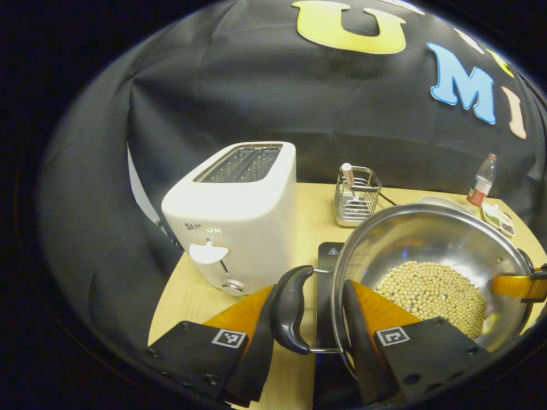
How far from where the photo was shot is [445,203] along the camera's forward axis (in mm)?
340

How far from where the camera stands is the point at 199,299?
235 millimetres

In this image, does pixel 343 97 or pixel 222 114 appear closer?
pixel 343 97

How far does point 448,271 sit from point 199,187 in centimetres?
33.8

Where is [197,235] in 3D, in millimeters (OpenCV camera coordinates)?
(-75, 32, 164)

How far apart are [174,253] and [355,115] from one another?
73.2 centimetres

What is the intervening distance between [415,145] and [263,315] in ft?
1.833

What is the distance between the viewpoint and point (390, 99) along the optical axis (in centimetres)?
31.6

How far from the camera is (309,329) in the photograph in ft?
0.563

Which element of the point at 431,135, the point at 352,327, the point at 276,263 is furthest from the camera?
the point at 431,135

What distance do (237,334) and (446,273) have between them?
26.2 centimetres

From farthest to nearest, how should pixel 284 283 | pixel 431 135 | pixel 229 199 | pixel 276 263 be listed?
pixel 431 135
pixel 276 263
pixel 229 199
pixel 284 283

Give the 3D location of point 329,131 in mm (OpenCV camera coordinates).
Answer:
(135, -215, 411)

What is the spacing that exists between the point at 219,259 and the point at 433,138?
60.4 cm

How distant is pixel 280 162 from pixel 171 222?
0.510 feet

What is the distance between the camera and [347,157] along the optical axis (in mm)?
447

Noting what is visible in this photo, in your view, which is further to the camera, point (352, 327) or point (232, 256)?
point (232, 256)

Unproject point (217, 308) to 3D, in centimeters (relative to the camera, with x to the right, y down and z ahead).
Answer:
(-9.2, 17.1, 22.2)

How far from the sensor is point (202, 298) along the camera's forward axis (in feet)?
0.778

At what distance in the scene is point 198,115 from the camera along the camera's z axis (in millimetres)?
412

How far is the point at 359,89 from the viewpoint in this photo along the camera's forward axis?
0.321 meters

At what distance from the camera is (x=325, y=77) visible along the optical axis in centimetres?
32.1

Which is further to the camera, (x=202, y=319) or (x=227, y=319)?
(x=202, y=319)
